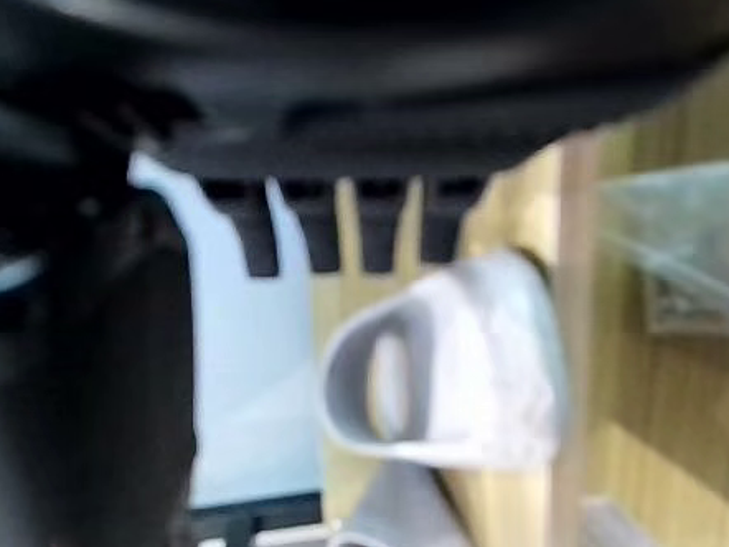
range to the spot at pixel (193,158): 0.074 m
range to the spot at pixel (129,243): 0.072 m
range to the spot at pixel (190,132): 0.066 m
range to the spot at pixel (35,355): 0.063 m
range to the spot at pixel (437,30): 0.049 m
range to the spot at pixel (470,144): 0.071 m
